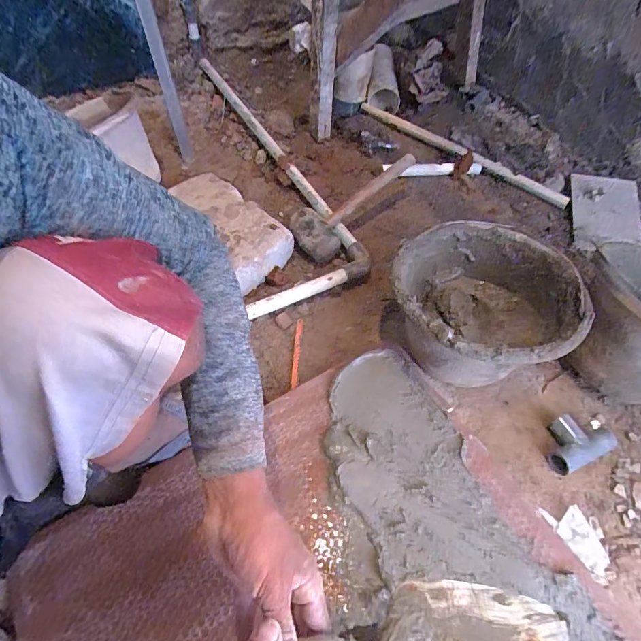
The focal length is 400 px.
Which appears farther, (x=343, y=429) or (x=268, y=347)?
(x=268, y=347)

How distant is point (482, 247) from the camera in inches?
24.87

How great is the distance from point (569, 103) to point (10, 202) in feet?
3.90

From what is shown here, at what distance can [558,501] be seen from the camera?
1.808 ft

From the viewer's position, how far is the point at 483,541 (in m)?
0.50

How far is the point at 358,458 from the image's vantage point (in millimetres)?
547

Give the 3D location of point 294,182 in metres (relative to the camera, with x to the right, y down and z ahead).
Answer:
(-0.058, -0.304, 0.878)

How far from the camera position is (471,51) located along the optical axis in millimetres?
1121

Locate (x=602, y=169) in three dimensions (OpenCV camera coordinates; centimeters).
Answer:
(70.5, -37.8, 99.4)

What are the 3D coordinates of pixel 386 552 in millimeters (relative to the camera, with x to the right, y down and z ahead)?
(81, 286, 490)

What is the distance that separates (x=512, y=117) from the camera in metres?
1.15

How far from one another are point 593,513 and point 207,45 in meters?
1.46

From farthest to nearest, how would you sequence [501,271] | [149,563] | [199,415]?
[501,271] → [149,563] → [199,415]

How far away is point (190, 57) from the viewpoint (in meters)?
1.12

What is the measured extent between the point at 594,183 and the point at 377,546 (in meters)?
0.91

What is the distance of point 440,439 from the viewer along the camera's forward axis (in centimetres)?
56.7

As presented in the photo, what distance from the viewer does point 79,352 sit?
0.20 meters

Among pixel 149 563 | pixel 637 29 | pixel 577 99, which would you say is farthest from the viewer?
pixel 577 99

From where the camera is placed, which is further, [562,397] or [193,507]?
[562,397]

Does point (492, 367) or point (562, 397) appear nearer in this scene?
point (492, 367)

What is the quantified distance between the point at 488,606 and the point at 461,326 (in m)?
0.35

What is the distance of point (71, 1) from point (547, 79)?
1.18 m

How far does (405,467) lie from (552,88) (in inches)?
41.63
